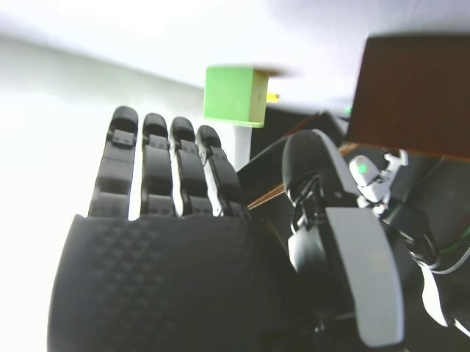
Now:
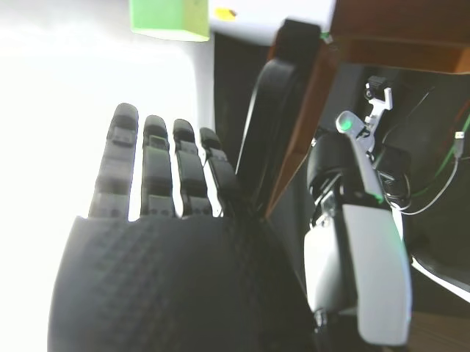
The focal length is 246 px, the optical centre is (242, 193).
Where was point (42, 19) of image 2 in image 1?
[121, 98]
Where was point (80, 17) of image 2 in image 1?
[150, 97]
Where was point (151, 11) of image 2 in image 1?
[223, 106]
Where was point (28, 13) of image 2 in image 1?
[111, 94]
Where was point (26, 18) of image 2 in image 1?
[109, 98]
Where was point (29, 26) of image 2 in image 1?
[110, 103]
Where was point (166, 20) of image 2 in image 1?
[235, 113]
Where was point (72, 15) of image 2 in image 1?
[144, 94]
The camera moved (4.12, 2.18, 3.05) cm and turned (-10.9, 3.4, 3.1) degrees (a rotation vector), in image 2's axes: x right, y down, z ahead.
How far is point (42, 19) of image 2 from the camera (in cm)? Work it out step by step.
In image 1: (121, 98)
Lens distortion: too large to triangulate
Depth ≈ 31.4 cm
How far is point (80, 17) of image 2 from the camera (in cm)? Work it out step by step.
In image 1: (150, 97)
Lens distortion: too large to triangulate
Depth ≈ 34.6 cm
